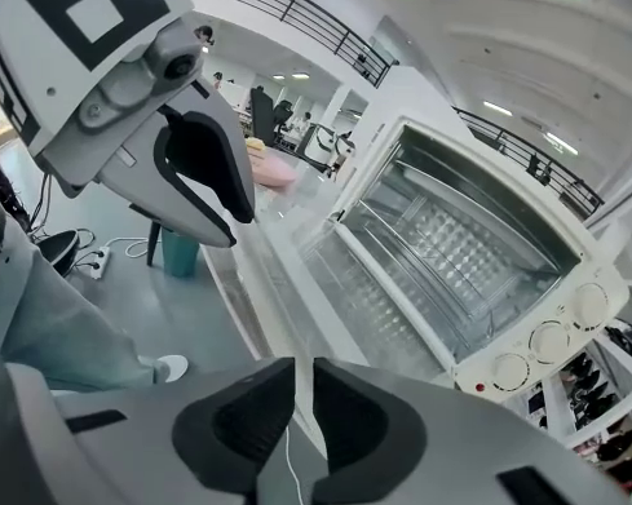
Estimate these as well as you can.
[request] For this image, determine the depth of the spot at (348,94).
[reply] ~466.1 cm.
[request] The handle bar at (394,293) — depth?
[reply] ~29.3 cm.
[request] Which is nearer to the camera, would you say: the spot at (403,318) or the spot at (252,151)?
[reply] The spot at (403,318).
[request] What's the z-distance of the spot at (144,261) from the camera?
[reply] ~87.6 cm.
[request] Is it the case that the spot at (467,381) is closer to the camera than the spot at (458,256)? (Y/N)
[reply] Y.
[request] what is distance of the spot at (380,323) to the camera
[reply] ~26.0 cm.
[request] distance the spot at (252,151) and the handle bar at (394,293)
[reply] ~42.0 cm.
